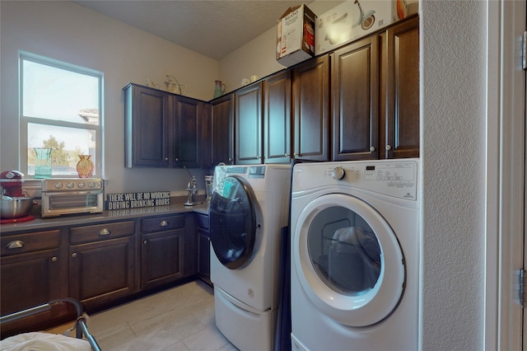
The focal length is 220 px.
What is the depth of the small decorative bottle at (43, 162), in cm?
212.3
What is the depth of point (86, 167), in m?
2.289
